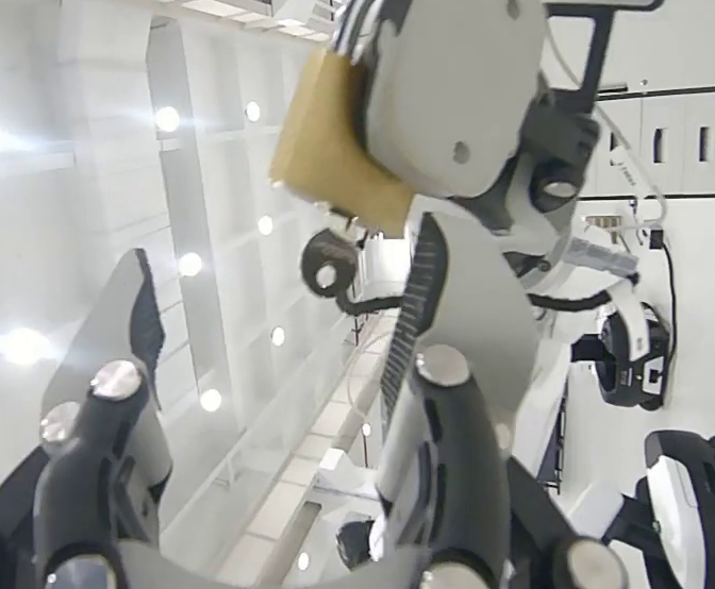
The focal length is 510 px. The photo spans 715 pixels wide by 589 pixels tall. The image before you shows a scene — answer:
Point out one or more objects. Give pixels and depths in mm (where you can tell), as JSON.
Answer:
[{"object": "silver steel shackle", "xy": [352, 15], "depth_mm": 112}, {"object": "small dark-headed key", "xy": [326, 274]}]

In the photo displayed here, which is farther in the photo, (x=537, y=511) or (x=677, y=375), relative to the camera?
(x=677, y=375)

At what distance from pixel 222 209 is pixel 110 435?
4.722m

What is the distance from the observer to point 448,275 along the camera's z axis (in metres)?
0.102

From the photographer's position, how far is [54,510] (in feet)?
0.213

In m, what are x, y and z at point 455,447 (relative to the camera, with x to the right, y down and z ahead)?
(0.015, 0.022, 0.080)

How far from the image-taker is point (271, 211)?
210.53 inches

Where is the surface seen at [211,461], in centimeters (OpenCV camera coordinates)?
(-129.0, 154.2, 465.6)

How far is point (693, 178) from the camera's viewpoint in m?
1.690

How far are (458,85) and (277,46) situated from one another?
19.379ft

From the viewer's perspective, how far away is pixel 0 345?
283.3 centimetres

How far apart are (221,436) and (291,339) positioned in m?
1.473

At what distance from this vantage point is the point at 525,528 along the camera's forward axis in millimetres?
80

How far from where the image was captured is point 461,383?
0.088 metres

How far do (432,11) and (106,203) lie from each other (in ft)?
12.125

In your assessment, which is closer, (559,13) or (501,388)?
(501,388)

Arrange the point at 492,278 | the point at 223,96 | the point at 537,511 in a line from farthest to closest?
the point at 223,96 → the point at 492,278 → the point at 537,511

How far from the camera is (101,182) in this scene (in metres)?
3.255
